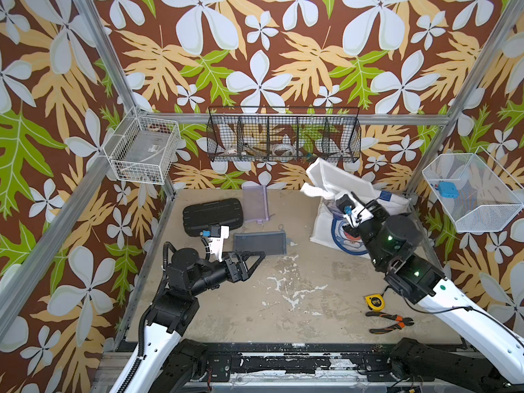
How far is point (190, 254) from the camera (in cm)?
53.5
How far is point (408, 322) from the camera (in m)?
0.841
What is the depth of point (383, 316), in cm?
85.3
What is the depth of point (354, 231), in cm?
60.8
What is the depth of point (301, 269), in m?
0.971
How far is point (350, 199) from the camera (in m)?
0.538
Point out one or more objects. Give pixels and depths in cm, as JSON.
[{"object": "yellow tape measure", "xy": [374, 302], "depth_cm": 86.5}, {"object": "orange black pliers", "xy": [400, 322], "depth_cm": 84.0}]
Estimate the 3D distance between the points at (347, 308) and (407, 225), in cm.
51.1
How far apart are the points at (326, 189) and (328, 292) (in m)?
0.489
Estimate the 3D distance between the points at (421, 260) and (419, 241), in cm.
8.1
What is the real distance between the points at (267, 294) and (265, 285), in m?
0.037
